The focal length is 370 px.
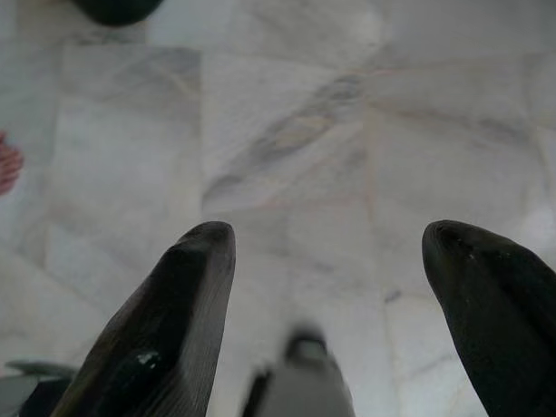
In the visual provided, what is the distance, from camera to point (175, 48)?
0.817 metres

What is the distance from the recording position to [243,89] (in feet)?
2.515

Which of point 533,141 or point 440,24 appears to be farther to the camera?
point 440,24

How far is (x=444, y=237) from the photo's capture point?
89 millimetres

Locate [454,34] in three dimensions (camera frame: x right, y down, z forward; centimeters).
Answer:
(39.5, -38.9, 82.2)

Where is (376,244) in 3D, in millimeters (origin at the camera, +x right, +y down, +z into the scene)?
(173, 63, 651)

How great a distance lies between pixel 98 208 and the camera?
76.2cm

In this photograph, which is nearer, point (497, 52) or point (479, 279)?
point (479, 279)

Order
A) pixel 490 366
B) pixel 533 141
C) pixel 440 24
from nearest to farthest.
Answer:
pixel 490 366 → pixel 533 141 → pixel 440 24

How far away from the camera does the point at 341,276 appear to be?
64.5 centimetres

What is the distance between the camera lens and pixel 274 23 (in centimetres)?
80.0

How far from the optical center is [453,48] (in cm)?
81.2

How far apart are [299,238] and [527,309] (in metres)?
0.610

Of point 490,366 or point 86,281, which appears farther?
point 86,281

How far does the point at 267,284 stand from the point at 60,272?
0.430 metres

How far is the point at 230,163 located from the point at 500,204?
19.67 inches

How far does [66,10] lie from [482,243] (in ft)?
3.486

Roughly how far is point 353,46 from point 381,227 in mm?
394

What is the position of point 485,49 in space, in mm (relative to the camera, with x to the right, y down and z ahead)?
(462, -354, 819)

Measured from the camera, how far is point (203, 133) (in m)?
0.756

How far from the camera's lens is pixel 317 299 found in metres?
0.640

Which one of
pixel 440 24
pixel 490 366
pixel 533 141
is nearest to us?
pixel 490 366

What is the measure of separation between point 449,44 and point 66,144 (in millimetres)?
872
